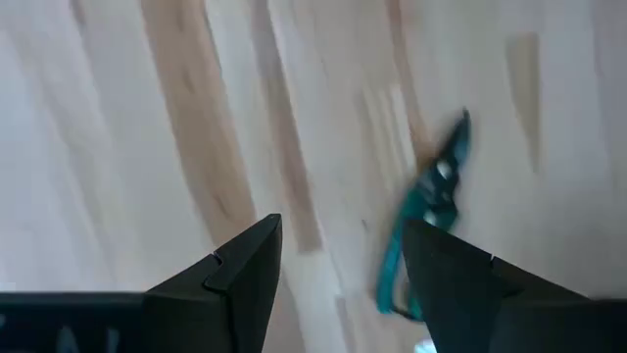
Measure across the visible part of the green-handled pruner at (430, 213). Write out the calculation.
True size ≈ 4.4 cm
Edges: (402, 203), (453, 221)
Apparent size = √((453 − 402)² + (221 − 203)²) = 54 px
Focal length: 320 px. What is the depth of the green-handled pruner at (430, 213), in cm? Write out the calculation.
Distance = focal length × true size ÷ apparent size = 320 × 4.4 ÷ 54 = 26.1 cm
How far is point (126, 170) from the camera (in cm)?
22.7
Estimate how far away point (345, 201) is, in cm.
25.0
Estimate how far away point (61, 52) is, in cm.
21.6
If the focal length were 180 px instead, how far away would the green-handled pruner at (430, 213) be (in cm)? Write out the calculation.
Distance = focal length × true size ÷ apparent size = 180 × 4.4 ÷ 54 = 14.7 cm
